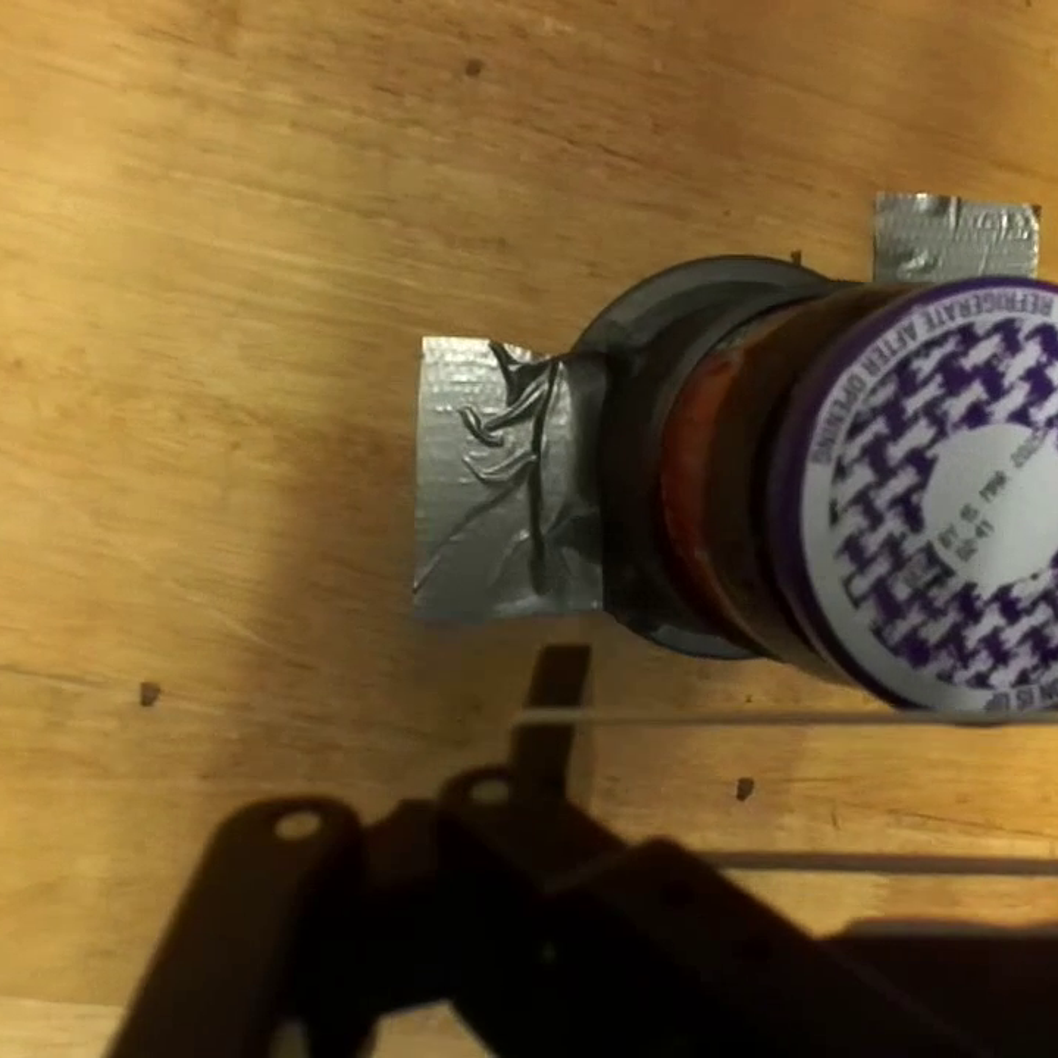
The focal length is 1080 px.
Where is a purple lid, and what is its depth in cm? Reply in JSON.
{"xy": [983, 457], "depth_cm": 14.2}
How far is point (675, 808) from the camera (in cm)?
29.4
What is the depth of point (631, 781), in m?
0.29
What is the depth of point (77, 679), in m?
0.26
